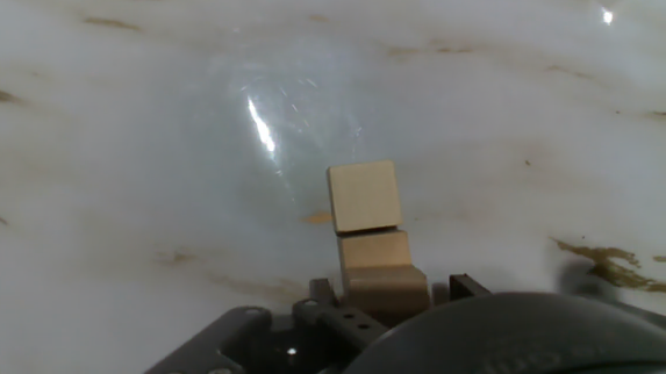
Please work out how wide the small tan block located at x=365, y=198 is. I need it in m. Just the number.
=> 0.030
